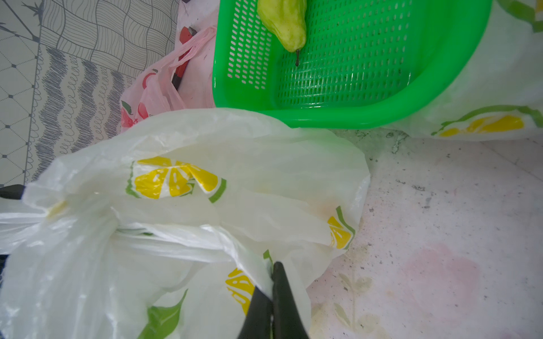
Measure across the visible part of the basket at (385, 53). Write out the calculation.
True size ~ 25.9 cm
Edges: (214, 64), (465, 64)
Size in the image = 465 - 214 = 251 px
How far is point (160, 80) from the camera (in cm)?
41.1
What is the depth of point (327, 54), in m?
0.263
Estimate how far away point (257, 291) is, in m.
0.074
